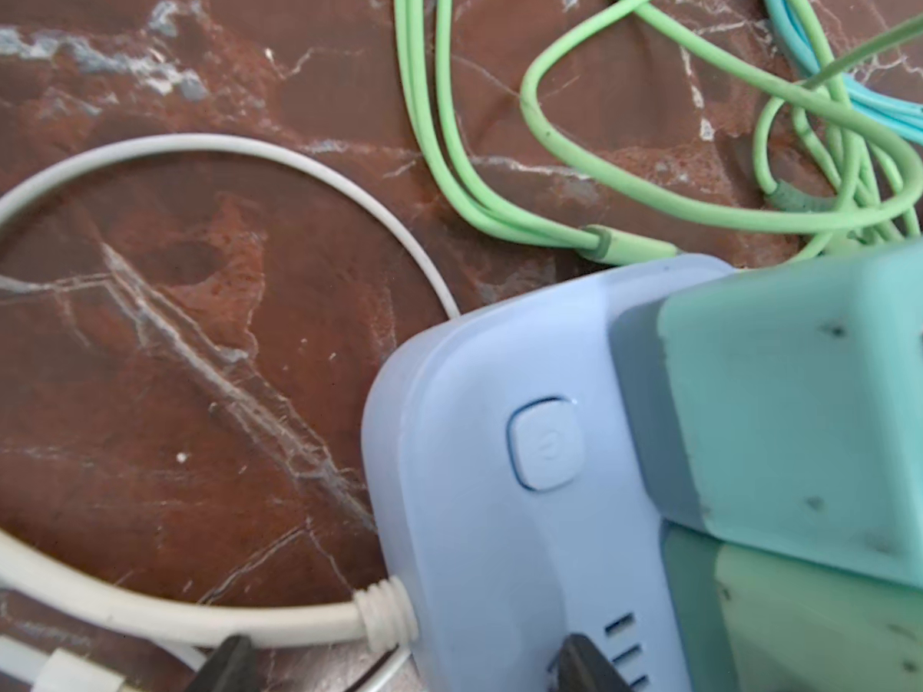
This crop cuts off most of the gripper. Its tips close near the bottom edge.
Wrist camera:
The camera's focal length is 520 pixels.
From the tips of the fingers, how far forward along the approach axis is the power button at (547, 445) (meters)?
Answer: 0.019 meters from the fingertips.
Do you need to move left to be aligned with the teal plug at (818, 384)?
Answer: no
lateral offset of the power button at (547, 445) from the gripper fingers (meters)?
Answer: It's 0.027 meters to the right.
